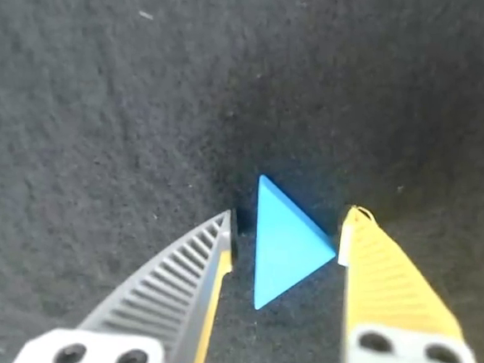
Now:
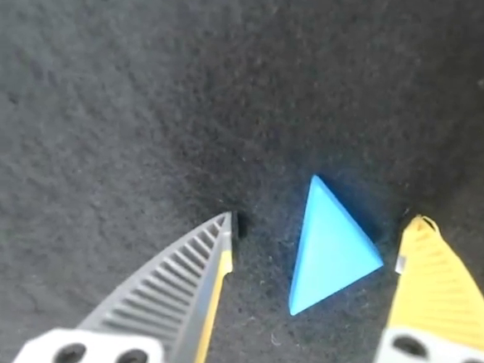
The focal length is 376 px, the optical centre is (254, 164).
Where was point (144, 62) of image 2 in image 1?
[127, 74]
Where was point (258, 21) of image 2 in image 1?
[241, 78]
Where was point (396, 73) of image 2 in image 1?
[338, 159]
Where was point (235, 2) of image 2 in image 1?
[227, 57]
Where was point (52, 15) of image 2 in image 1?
[54, 2]
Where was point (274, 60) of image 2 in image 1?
[244, 114]
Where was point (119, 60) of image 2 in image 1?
[104, 65]
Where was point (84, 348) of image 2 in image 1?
on the gripper
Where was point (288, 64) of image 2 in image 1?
[254, 121]
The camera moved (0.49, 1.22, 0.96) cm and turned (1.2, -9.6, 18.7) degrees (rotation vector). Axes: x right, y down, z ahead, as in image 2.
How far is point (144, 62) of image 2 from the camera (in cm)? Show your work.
Same point in image 1: (127, 74)
Lens distortion: small
Without the rotation = (127, 74) rotated by (-1.2, 9.6, -18.7) degrees = (174, 119)
Shift in y = 119 - 62 = 57 px
Pixels from centre = 119 - 164 = -45 px
Depth = (focal length * move down - pixels from centre * move ahead) / shift = (376 * 1.22 - (-45) * 0.96) / 57 = (458.72 - (-43.2)) / 57 = 501.92 / 57 = 8.8 cm
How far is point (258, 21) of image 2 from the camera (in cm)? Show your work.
Same point in image 1: (241, 78)
Lens distortion: small
Without the rotation = (241, 78) rotated by (-1.2, 9.6, -18.7) degrees = (277, 84)
Shift in y = 84 - 21 = 63 px
Pixels from centre = 84 - 164 = -80 px
Depth = (focal length * move down - pixels from centre * move ahead) / shift = (376 * 1.22 - (-80) * 0.96) / 63 = (458.72 - (-76.8)) / 63 = 535.52 / 63 = 8.5 cm
